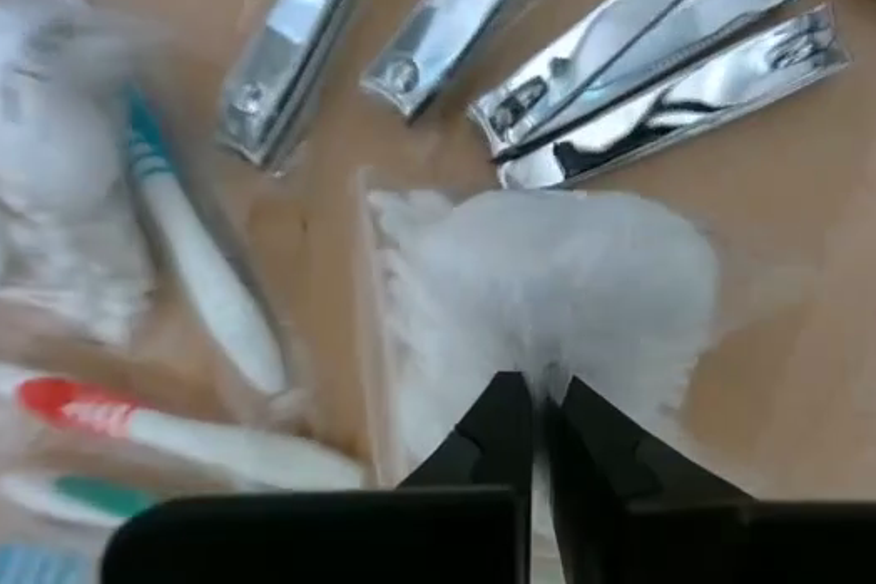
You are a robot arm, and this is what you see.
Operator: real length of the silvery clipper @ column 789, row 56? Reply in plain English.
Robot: Probably 7.6 centimeters.
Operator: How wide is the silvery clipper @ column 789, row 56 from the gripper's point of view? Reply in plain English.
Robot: About 1.3 centimeters.
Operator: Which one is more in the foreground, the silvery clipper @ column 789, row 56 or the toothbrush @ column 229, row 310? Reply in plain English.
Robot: The closer one is the silvery clipper.
